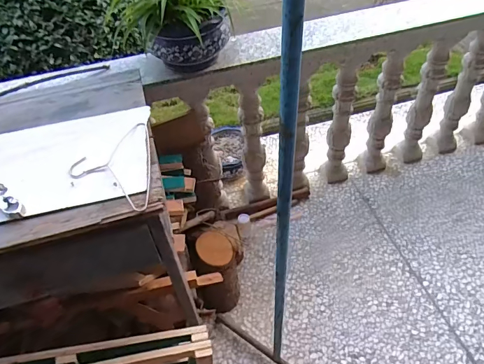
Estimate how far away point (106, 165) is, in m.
0.844
